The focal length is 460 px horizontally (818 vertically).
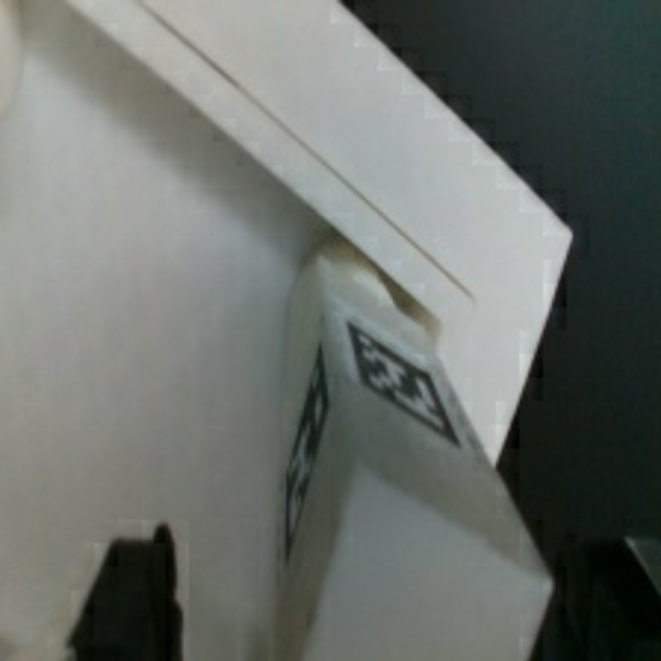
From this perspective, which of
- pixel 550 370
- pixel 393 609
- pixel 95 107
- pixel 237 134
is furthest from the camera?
pixel 550 370

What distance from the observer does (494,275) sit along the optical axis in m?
0.122

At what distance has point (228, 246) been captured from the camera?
5.51 inches

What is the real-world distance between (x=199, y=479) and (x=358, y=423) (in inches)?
3.90

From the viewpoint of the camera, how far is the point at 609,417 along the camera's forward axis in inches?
6.52

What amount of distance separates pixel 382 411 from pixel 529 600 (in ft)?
0.083

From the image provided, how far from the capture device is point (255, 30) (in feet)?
0.347

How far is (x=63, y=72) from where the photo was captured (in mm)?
128

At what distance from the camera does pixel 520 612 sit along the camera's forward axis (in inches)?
2.49

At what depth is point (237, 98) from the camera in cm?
10.8

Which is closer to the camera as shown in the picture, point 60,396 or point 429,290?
point 429,290

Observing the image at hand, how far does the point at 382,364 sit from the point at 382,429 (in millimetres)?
20

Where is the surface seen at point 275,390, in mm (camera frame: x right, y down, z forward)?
(-19, 12, 149)

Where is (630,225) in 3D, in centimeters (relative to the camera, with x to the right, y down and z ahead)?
(9.8, -1.9, 15.5)

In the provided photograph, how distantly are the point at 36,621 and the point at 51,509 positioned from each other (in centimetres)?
2.4

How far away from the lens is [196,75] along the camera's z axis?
106 mm

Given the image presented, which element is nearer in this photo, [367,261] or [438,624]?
[438,624]

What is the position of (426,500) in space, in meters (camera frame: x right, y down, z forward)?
(0.012, 0.013, 0.061)

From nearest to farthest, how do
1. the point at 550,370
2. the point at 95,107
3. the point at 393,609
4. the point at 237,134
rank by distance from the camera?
the point at 393,609
the point at 237,134
the point at 95,107
the point at 550,370

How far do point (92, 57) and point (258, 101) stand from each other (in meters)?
0.053

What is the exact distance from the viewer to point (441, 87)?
0.140 m

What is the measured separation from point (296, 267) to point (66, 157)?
6.7cm
